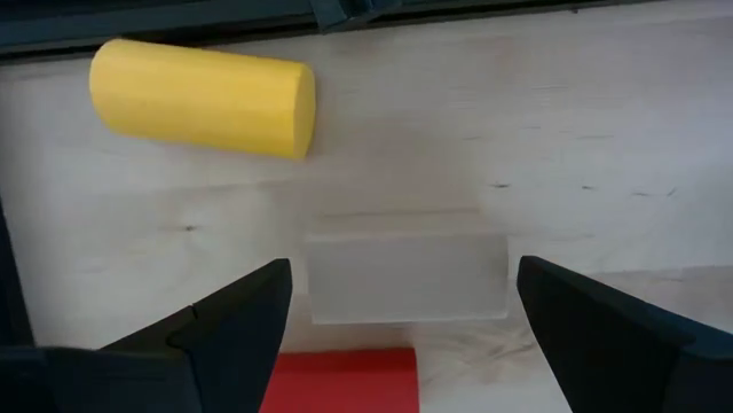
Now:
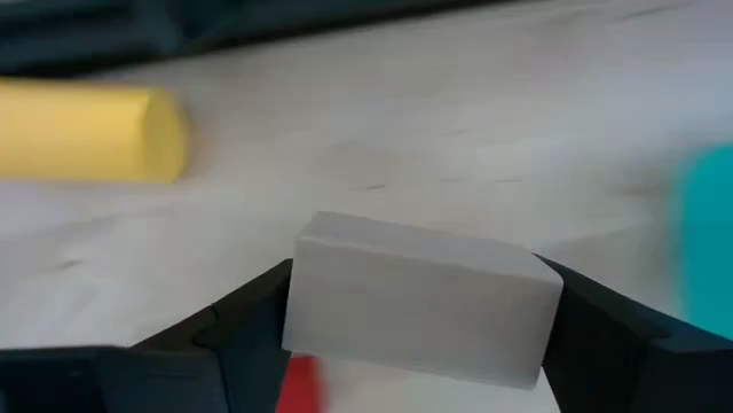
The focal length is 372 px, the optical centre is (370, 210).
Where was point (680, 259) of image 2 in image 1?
out of view
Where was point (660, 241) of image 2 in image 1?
out of view
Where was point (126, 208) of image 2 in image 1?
[247, 177]
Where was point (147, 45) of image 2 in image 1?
[300, 16]
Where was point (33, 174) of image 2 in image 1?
[180, 136]
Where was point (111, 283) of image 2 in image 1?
[223, 249]
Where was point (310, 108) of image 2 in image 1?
[445, 97]
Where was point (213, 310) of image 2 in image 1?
on the gripper
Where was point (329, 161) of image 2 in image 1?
[455, 154]
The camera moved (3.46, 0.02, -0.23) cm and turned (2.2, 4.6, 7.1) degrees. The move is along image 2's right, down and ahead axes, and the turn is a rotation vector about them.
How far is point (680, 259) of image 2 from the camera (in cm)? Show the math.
In image 1: out of view, so can't triangulate
Estimated depth ≈ 15.9 cm
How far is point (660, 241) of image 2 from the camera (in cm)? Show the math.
In image 1: out of view, so can't triangulate
Estimated depth ≈ 15.8 cm
